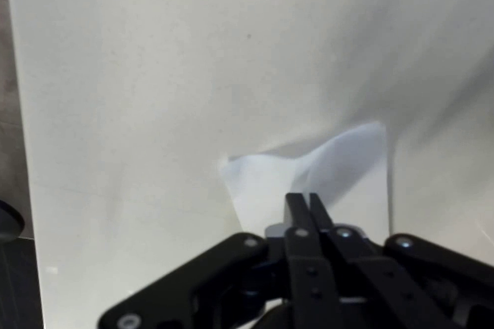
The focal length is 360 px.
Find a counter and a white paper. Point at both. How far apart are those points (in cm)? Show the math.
Counter: at (113, 121), depth ≈ 16.2 cm
White paper: at (259, 190), depth ≈ 19.4 cm
Difference across the image ≈ 7.5 cm
Depth difference = 19.4 - 16.2 = 3.2 cm
Distance = sqrt(difference across the image^2 + depth difference^2) = sqrt(7.5^2 + 3.2^2) = 8.2 cm
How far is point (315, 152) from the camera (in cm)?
17.6
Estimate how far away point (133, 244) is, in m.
0.235
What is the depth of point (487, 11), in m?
0.129
